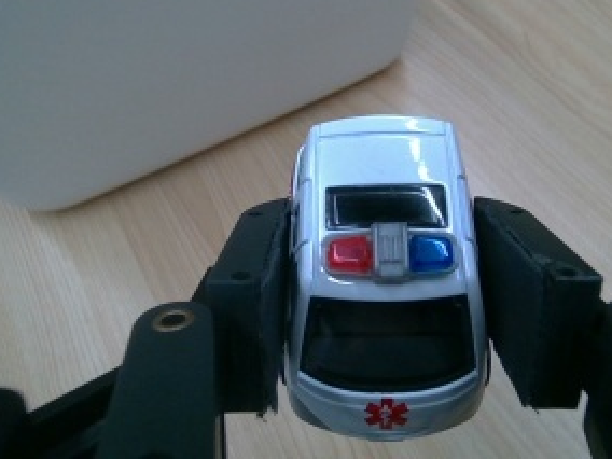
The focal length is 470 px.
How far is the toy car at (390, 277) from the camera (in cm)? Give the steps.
Real size ≈ 3.3 cm
Opposite edges: (296, 277), (477, 277)
Size in pixels = 477 − 296 = 181 px
Depth = focal length × real size ÷ size in pixels = 470 × 3.3 ÷ 181 = 8.6 cm
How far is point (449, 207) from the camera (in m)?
0.09
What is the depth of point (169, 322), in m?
0.07
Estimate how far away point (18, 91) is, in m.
0.16
